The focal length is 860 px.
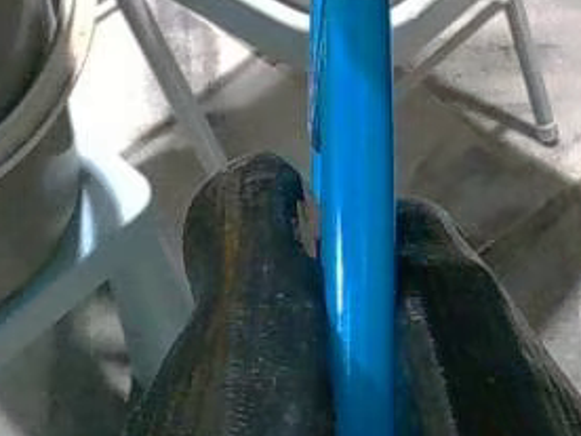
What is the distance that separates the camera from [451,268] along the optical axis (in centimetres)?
7.3

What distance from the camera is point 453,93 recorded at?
1.055 meters

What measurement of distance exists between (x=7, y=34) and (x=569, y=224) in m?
0.702

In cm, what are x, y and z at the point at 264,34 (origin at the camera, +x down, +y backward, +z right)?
(-12.3, -57.8, -1.9)

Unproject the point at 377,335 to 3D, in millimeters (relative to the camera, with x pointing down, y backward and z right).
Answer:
(9, -65, 6)

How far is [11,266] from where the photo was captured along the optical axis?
0.551 m

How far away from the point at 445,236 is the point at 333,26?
22 millimetres

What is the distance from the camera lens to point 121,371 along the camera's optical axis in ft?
2.806

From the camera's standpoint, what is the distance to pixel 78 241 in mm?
603

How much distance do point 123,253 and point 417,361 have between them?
1.921 feet

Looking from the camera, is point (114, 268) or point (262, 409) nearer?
point (262, 409)

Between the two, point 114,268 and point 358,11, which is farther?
point 114,268

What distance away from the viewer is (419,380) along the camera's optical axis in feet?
0.205

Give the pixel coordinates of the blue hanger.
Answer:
[352,137]

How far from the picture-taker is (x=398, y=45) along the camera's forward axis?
1.829 ft

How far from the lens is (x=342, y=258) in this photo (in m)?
0.067
